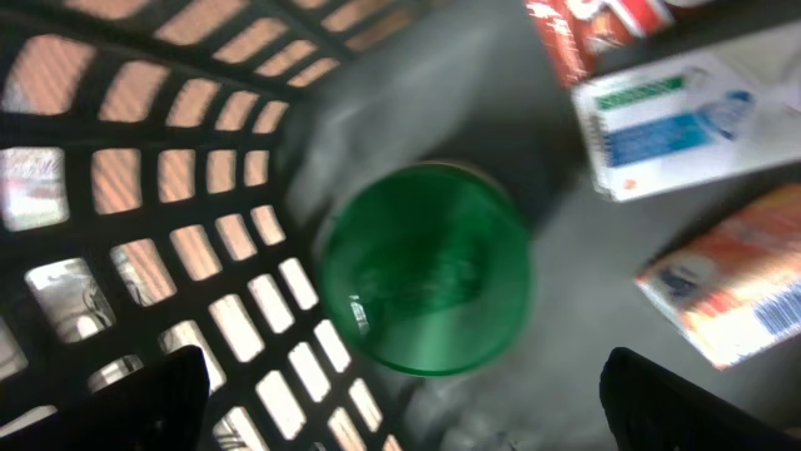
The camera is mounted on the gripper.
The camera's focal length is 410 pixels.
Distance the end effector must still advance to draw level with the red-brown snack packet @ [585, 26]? around 10.7 centimeters
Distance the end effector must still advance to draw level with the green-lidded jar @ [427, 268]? around 3.4 centimeters
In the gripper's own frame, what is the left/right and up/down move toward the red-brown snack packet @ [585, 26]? right: 7.2 centimeters and up: 7.2 centimeters
